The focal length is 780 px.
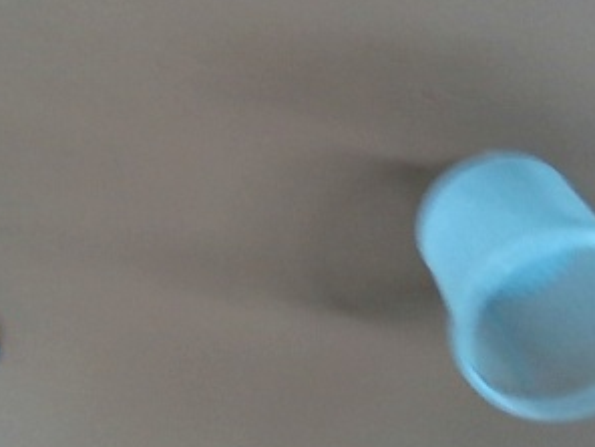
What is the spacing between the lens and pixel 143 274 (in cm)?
41.1

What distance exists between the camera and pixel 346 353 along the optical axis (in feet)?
1.44

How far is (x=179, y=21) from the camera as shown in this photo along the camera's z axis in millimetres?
357

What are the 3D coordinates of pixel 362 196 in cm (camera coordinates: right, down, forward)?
(3.3, -1.4, 39.8)

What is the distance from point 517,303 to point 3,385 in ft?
0.95

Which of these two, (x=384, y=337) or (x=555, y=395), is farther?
(x=384, y=337)

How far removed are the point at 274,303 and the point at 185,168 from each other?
9.0 centimetres

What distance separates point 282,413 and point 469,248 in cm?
17.4

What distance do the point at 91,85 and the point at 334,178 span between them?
0.416ft

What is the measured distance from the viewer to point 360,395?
45.2 cm

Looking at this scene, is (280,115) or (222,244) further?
(222,244)

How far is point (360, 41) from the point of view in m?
0.36

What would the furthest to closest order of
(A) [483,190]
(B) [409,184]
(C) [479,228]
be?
(B) [409,184]
(A) [483,190]
(C) [479,228]

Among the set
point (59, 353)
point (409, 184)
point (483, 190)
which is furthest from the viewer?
point (59, 353)

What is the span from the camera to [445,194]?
38.8 centimetres

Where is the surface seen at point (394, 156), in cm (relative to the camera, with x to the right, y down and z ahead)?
(4.8, -3.3, 39.0)

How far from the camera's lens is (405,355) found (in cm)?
44.1

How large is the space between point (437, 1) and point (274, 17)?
0.07m

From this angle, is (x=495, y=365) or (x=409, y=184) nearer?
(x=495, y=365)

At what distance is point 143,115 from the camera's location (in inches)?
14.75

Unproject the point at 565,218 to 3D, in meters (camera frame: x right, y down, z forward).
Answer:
(0.111, -0.002, 0.330)

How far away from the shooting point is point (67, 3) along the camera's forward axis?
0.35m

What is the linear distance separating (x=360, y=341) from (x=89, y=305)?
151 mm
